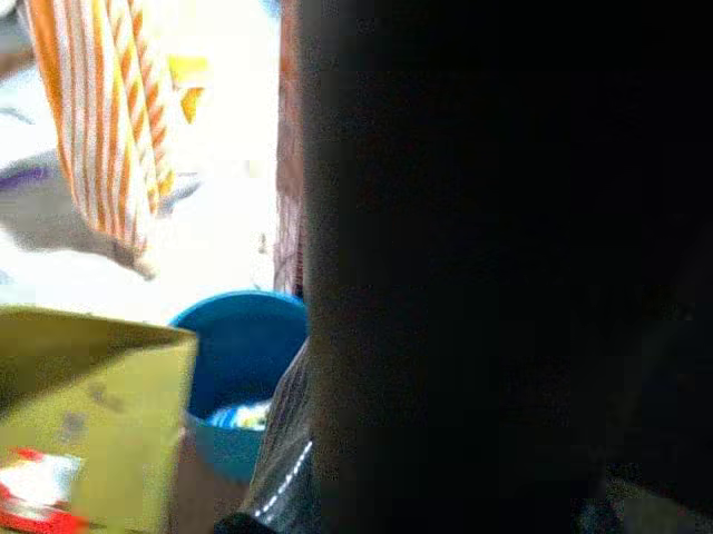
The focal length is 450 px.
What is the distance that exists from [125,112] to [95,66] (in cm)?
9.9

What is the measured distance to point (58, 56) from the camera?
871mm

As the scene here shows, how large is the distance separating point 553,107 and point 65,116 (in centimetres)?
113.0

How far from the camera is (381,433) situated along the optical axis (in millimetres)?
63

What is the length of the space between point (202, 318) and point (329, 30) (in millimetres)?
743

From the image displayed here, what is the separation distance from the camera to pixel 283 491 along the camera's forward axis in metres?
0.067

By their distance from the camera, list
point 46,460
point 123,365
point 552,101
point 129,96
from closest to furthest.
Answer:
point 552,101 → point 46,460 → point 123,365 → point 129,96

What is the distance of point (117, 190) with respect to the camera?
1.001 meters

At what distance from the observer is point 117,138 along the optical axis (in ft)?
3.119

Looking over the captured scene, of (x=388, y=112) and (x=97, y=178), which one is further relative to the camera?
(x=97, y=178)

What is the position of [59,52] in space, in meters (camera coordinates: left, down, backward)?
(0.575, -0.402, -0.868)

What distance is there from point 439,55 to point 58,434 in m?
0.569

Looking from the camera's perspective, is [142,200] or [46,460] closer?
[46,460]

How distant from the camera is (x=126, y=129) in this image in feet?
3.132

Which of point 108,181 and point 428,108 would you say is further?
point 108,181

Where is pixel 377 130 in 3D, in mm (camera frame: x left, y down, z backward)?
(-2, -15, -51)

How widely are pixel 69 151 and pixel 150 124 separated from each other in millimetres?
180

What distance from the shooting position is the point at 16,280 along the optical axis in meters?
1.027

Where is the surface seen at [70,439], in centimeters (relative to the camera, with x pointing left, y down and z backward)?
(29.9, 18.7, -46.8)

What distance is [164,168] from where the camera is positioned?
3.761 ft

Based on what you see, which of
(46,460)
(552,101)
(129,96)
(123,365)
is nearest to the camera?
(552,101)

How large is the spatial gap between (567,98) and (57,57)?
1090 millimetres

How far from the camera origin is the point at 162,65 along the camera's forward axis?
1008 millimetres
